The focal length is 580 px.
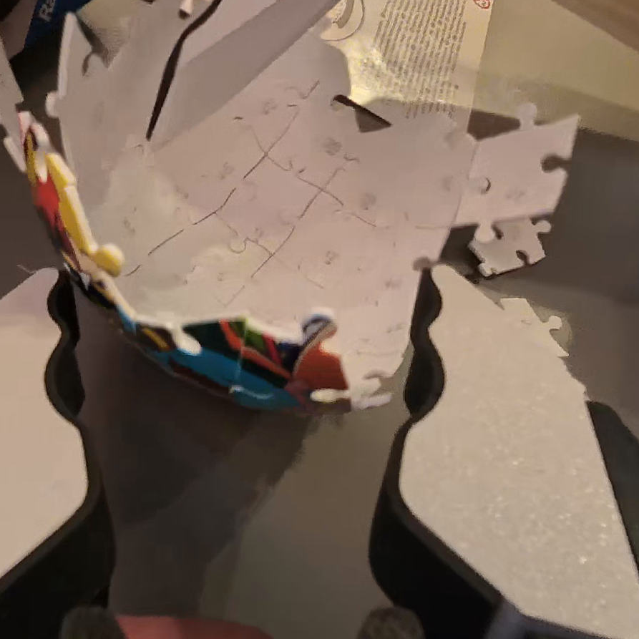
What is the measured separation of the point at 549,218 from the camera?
265 millimetres

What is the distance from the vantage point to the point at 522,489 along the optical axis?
7.8 cm

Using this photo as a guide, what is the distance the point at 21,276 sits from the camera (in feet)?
0.53

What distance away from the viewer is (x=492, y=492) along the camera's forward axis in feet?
0.25

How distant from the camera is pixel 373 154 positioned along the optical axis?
0.19 meters

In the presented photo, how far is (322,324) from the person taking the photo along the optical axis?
0.10 m

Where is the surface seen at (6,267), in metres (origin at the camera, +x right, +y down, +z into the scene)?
(-0.094, -0.016, 0.160)

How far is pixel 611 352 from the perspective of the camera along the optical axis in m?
0.25

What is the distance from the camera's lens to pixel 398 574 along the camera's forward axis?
0.245ft

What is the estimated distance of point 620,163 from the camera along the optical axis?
0.30 m

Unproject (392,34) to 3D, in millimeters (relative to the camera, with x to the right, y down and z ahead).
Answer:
(31, -131, 269)
